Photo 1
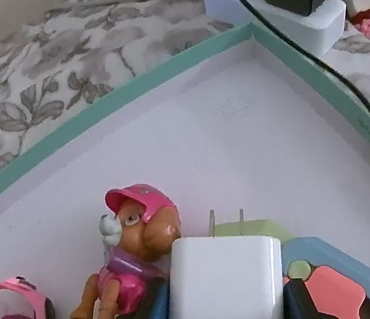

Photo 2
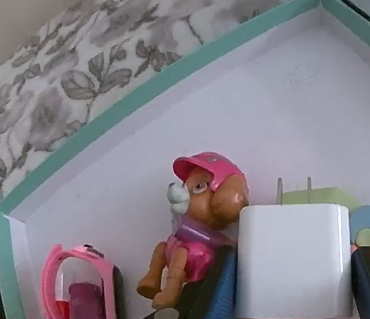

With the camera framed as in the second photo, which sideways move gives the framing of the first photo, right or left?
Right.

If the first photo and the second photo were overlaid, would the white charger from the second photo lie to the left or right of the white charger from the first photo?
Right.

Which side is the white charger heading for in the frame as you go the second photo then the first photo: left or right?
Left.

